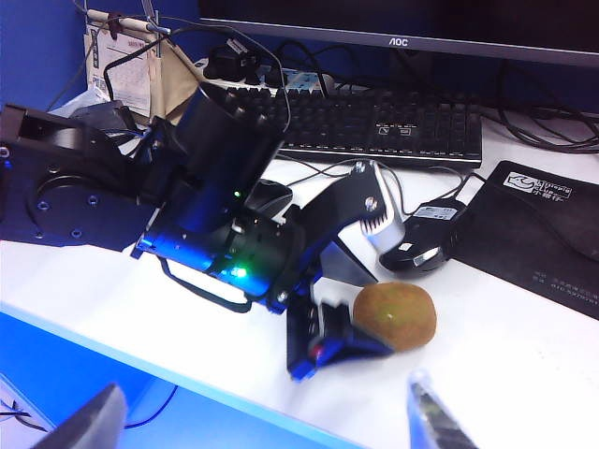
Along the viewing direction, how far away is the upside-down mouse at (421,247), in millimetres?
~411 mm

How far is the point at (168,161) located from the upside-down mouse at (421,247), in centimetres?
~26.1 cm

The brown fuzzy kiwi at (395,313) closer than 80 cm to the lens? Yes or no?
yes

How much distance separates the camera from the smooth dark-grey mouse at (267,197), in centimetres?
~50.3 cm

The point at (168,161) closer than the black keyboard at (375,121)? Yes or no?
yes

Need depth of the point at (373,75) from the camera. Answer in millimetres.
~720 mm

